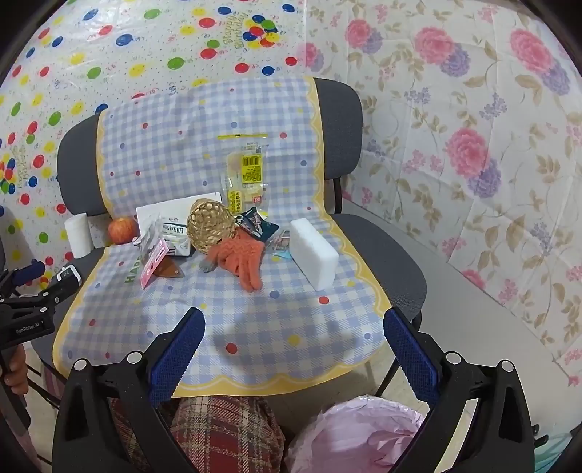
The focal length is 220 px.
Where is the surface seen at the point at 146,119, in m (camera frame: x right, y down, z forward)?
(-0.345, -0.300, 0.376)

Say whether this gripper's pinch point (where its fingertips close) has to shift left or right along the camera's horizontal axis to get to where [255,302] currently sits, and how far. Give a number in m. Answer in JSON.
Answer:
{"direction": "left", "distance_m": 0.055}

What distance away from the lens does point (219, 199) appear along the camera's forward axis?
1.702ft

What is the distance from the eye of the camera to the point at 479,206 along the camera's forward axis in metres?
0.362

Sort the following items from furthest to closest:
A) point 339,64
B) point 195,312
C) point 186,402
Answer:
1. point 339,64
2. point 186,402
3. point 195,312

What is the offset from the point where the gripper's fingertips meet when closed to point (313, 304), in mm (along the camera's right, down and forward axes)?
(28, 45, 187)

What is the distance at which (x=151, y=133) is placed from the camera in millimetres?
390

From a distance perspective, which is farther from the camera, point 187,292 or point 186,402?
point 187,292

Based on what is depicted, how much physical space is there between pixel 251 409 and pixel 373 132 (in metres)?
0.689

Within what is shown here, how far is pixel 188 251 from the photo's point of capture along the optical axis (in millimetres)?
384

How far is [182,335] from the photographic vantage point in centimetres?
8.3

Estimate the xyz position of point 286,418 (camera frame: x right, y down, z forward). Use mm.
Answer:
(-20, 517, 535)

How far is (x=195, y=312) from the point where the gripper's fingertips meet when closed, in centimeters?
5.8

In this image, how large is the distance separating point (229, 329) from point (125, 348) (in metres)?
0.164

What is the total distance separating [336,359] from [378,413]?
23.8 centimetres

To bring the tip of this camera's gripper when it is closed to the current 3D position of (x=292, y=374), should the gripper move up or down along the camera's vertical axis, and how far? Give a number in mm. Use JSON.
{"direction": "down", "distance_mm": 130}

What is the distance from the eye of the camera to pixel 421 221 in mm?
520

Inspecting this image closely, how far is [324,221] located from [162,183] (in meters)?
0.397

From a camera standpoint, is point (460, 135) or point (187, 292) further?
point (460, 135)

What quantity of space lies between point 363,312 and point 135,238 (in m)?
0.507

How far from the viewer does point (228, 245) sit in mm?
350

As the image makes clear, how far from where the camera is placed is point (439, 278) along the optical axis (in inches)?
20.08

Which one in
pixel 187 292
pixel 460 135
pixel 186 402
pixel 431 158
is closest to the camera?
pixel 186 402

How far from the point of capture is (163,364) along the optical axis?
65 millimetres

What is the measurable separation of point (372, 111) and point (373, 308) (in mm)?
534

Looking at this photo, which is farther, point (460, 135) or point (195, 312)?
point (460, 135)

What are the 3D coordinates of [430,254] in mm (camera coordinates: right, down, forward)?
(366, 17, 518)
